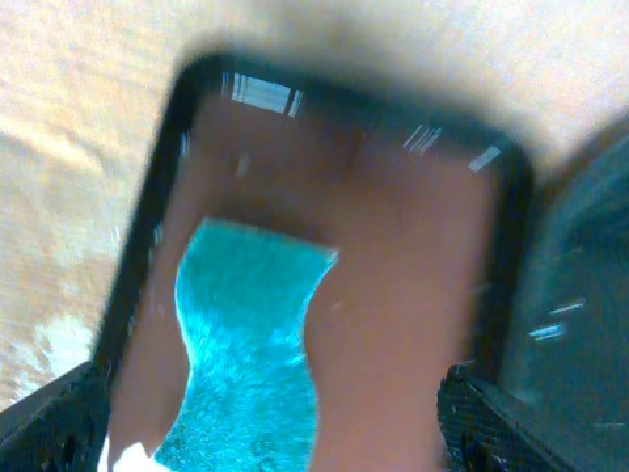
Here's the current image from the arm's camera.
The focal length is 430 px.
Query: My fingers vs the teal sponge at pixel <244, 327>: how far apart, left to right?
Result: left: 0.6 inches
Query: Along the gripper's forward direction, how far do the fingertips have left to the teal sponge at pixel <244, 327>?
a) 0.8 inches
b) 3.7 inches
c) 1.8 inches
Result: b
